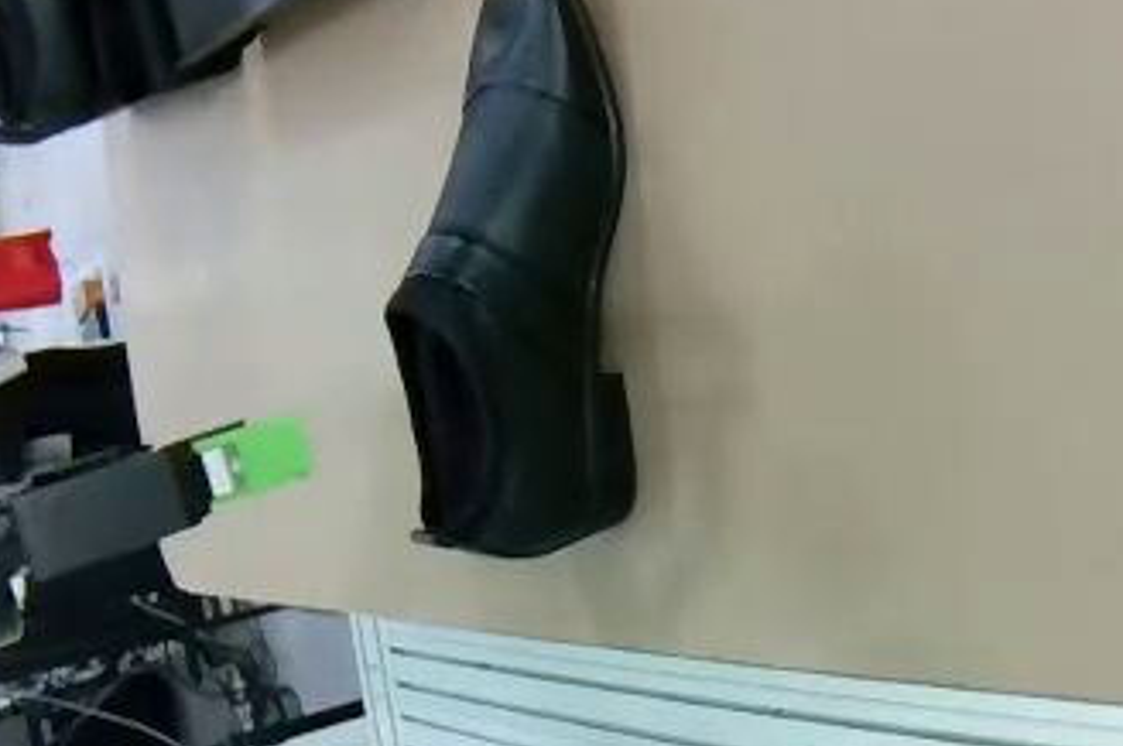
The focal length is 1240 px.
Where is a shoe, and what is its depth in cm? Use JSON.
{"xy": [525, 456], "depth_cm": 51.7}
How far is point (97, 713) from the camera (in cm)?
312.7
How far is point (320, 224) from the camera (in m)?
0.732
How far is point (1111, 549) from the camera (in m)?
0.414
